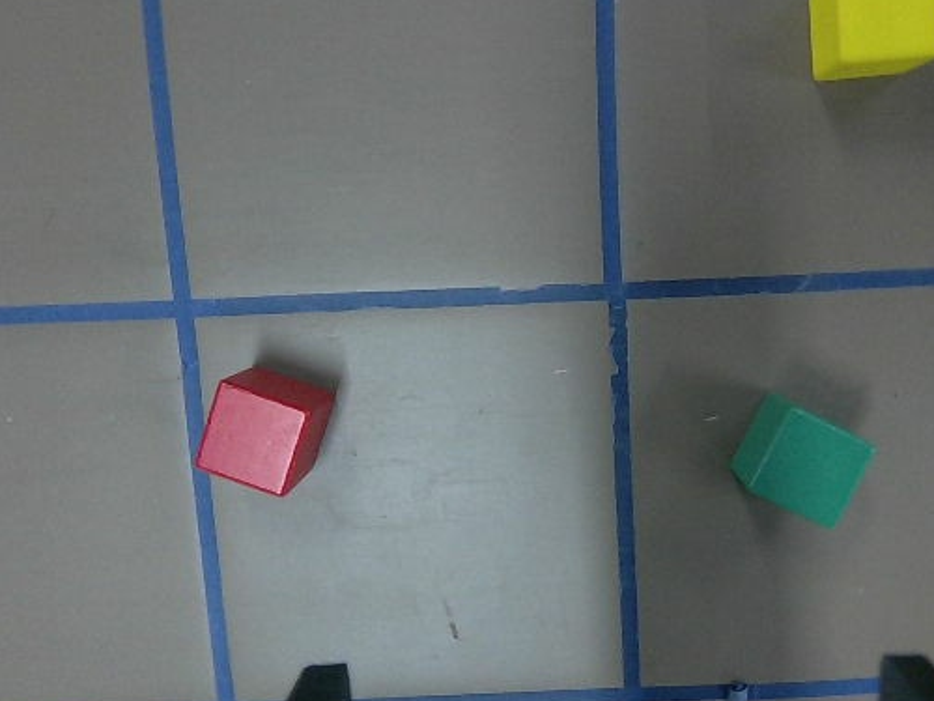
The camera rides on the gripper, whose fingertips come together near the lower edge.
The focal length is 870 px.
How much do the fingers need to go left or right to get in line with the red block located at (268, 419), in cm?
15.3cm to the left
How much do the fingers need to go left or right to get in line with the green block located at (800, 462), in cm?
11.6cm to the right
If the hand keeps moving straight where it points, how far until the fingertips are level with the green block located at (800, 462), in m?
roughly 0.278m
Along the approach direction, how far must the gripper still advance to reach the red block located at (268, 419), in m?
roughly 0.280m
